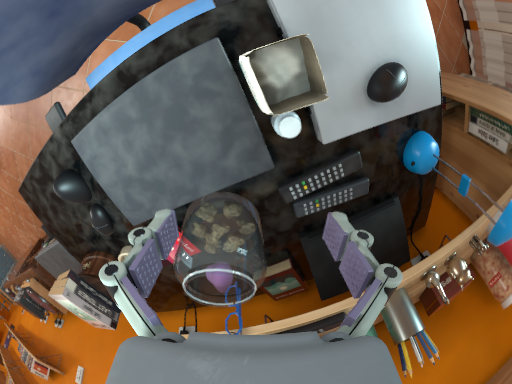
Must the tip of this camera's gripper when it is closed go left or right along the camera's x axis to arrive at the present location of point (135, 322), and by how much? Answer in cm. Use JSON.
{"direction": "left", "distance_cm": 4.4}

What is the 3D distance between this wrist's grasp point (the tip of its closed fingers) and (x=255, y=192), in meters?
0.28

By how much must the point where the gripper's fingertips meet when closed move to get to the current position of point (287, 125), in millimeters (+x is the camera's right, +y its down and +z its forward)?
(52, -125, 158)

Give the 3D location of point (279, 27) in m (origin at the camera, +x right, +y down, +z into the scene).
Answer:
(0.037, -0.256, 0.239)

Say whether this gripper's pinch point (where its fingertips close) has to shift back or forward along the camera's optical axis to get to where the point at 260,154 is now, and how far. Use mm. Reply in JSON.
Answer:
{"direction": "forward", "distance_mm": 205}

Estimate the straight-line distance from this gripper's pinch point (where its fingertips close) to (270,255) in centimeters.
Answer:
43.3

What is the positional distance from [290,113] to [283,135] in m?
0.04

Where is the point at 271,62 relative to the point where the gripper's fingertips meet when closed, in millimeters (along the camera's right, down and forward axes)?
(22, -179, 69)

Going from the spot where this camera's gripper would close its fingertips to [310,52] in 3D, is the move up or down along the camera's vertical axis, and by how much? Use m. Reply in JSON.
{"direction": "up", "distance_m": 0.176}

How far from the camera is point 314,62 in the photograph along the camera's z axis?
0.18 m

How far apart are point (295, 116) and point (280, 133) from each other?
0.04 meters

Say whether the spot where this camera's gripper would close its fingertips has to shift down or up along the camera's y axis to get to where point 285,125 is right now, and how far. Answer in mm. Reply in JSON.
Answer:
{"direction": "up", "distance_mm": 125}

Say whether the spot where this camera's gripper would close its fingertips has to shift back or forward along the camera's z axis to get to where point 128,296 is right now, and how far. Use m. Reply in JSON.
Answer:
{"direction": "back", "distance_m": 0.075}

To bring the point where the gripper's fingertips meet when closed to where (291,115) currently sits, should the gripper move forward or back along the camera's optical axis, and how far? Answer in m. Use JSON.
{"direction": "forward", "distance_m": 0.159}

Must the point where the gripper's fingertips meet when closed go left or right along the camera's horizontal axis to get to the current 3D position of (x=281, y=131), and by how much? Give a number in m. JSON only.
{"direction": "right", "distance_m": 0.043}

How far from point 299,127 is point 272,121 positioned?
0.05m

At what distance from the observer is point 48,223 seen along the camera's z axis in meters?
0.41

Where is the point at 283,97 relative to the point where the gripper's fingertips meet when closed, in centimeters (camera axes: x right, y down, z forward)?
(4.0, -14.8, 10.8)

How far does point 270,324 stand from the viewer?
319 mm

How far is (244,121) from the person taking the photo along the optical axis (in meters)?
0.31
